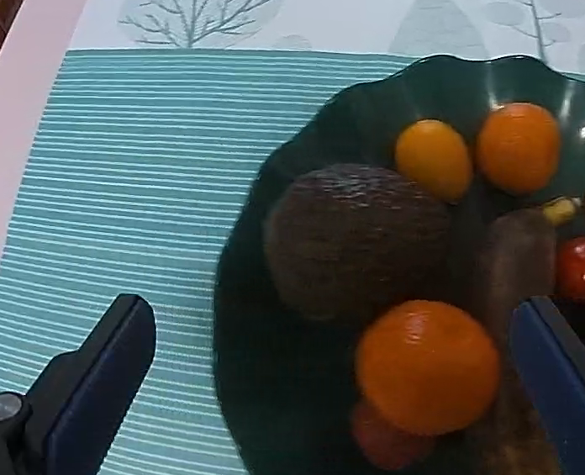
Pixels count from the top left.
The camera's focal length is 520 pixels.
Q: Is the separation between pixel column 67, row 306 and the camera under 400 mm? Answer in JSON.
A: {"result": true}
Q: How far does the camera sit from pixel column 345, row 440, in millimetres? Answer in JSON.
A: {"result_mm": 186}
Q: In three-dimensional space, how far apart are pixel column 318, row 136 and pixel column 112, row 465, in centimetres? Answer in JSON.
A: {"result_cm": 17.1}
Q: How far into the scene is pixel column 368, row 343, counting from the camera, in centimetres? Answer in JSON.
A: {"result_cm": 15.6}
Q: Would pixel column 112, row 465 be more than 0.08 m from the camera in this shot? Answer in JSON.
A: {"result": true}
